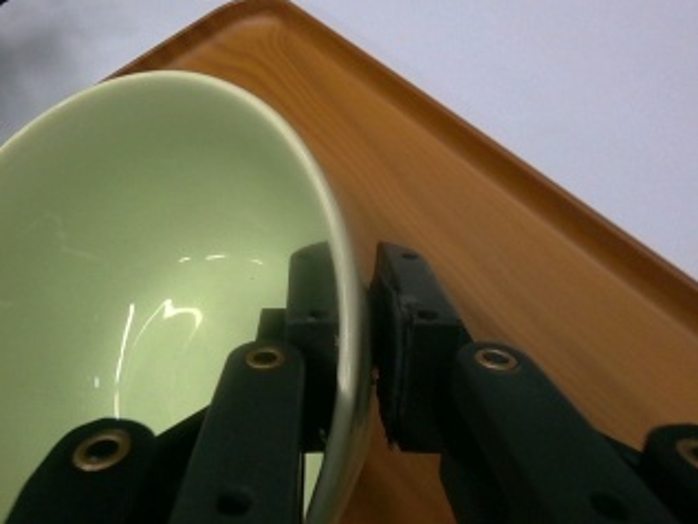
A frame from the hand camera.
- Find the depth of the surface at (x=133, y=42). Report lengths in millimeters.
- About 298 millimeters from the camera.
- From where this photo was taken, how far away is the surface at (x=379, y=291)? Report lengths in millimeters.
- Approximately 90 millimeters.
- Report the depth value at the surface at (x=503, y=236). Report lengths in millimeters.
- Close to 181 millimeters.
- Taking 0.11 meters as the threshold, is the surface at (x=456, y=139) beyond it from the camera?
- yes
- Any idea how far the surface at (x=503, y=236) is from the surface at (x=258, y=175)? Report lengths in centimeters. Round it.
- Approximately 10 centimeters.
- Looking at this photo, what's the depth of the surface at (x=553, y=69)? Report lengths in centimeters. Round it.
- It's roughly 22 centimeters from the lens.
